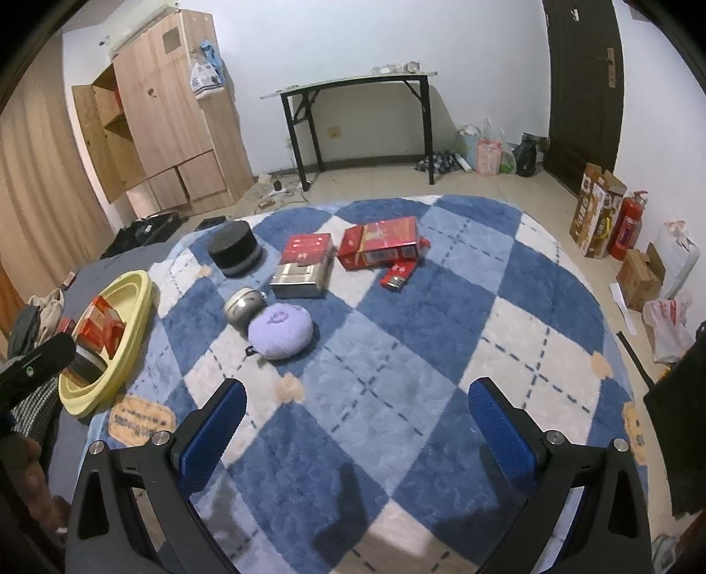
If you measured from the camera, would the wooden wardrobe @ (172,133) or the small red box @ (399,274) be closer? The small red box.
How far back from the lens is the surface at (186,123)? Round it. 128 centimeters.
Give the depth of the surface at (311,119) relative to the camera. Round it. 163 centimeters.
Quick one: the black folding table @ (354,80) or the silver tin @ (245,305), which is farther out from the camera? The black folding table.
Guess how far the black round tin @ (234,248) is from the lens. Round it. 32 centimeters.
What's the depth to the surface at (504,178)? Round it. 153 centimeters.
